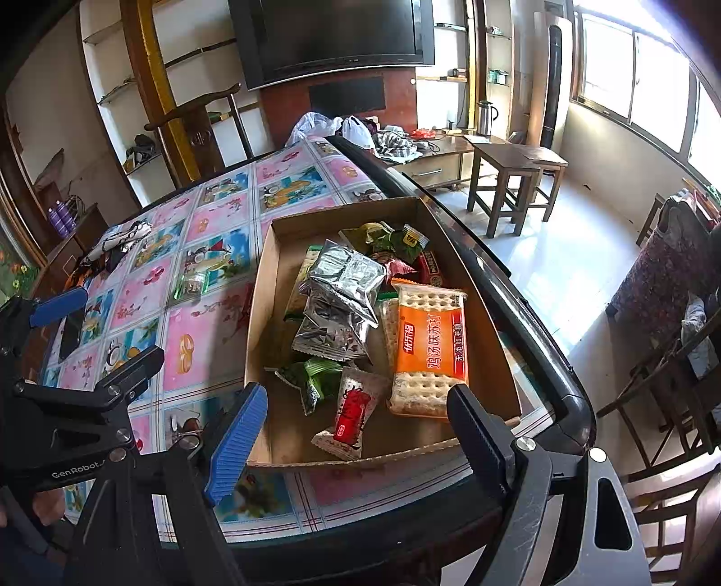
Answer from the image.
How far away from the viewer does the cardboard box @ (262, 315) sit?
27.1 centimeters
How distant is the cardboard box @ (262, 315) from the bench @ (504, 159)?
151.4 centimeters
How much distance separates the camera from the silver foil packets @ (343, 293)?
21.5 centimeters
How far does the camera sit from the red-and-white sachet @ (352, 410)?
19.7 centimeters
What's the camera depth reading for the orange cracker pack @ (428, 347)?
20.0 centimeters
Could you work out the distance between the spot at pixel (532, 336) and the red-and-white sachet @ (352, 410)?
19.1 centimeters
